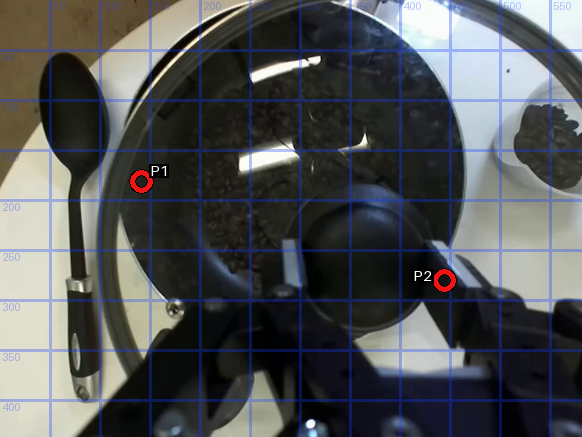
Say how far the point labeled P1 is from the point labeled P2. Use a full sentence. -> The 3D distance between the point labeled P1 and the point labeled P2 comes to 15.5 centimetres.
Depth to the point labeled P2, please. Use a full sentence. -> The point labeled P2 lies at roughly 14.8 centimetres from the camera.
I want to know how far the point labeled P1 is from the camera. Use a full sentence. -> In camera coordinates, the point labeled P1 has a depth of 22.7 centimetres.
